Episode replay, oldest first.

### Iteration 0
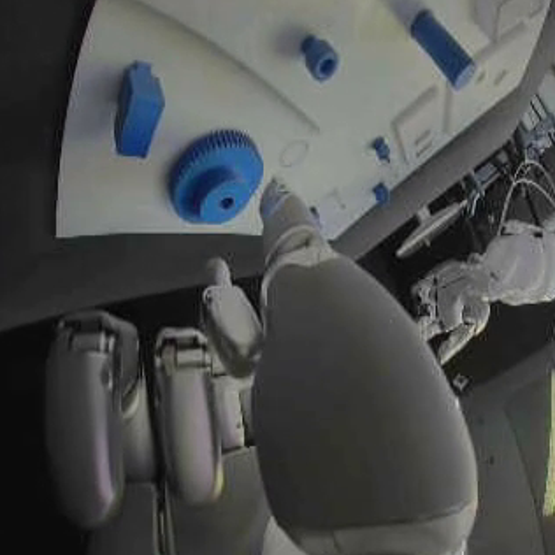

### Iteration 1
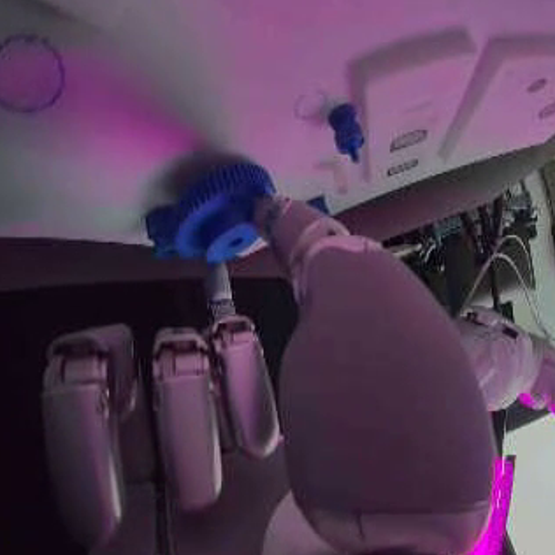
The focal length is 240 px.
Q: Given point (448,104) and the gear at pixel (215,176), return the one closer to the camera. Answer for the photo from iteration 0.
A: Going with the gear at pixel (215,176).
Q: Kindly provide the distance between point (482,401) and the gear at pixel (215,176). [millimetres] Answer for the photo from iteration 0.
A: The distance is about 2679 millimetres.
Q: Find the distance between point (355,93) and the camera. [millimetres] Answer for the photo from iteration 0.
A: Roughly 138 millimetres.
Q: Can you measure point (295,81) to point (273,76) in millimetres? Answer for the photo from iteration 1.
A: They're about 10 millimetres apart.
